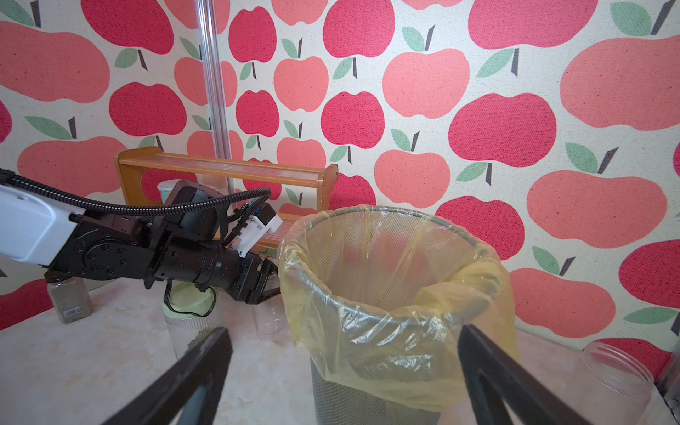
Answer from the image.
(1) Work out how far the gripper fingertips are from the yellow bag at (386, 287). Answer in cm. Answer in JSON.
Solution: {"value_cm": 34.3}
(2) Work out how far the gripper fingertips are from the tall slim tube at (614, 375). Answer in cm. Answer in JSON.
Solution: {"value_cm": 36.0}
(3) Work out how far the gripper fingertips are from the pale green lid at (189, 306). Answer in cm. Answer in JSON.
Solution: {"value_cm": 37.8}
